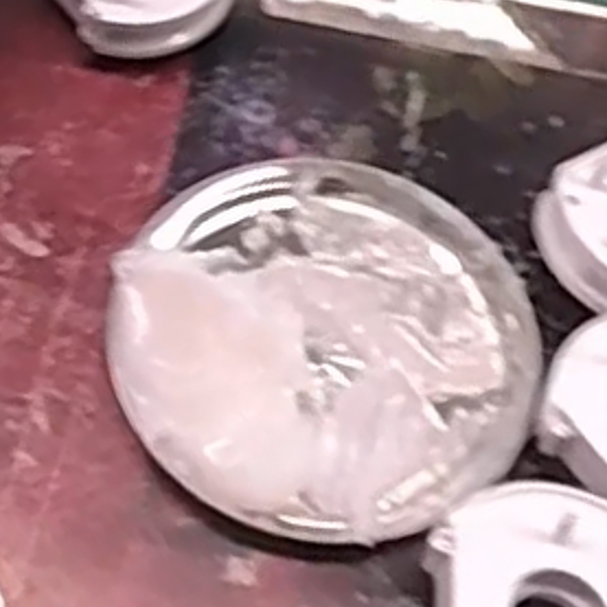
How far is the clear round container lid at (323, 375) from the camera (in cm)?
40.0
